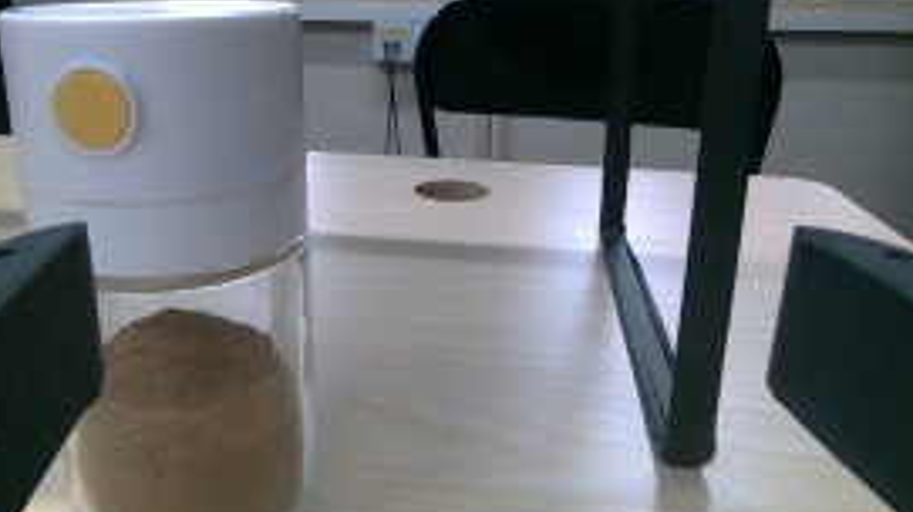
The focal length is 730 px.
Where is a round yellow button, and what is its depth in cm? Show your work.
Pixel: (96, 116)
Opposite edges: (64, 81), (124, 141)
Size in pixels = √((124 - 64)² + (141 - 81)²) = 85 px
Real size ≈ 1.4 cm
Distance from the camera = focal length × real size / size in pixels = 730 × 1.4 / 85 = 12.0 cm
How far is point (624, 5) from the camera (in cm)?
36.2
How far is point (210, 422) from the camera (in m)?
0.152
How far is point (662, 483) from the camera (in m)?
0.204
